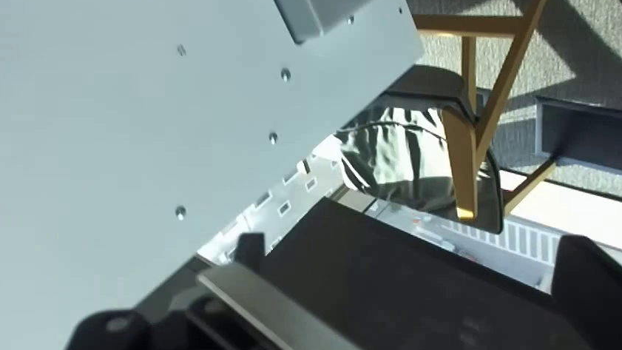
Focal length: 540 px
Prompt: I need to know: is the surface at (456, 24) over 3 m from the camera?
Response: no

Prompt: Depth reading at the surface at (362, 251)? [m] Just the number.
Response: 2.03

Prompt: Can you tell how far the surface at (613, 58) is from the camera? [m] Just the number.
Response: 1.54

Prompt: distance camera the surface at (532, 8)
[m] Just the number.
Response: 1.49

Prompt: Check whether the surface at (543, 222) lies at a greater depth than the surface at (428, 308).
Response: yes

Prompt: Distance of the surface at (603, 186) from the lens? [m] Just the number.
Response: 1.83

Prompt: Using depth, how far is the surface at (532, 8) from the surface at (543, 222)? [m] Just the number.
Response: 0.91

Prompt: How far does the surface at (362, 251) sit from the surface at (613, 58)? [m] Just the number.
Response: 1.03

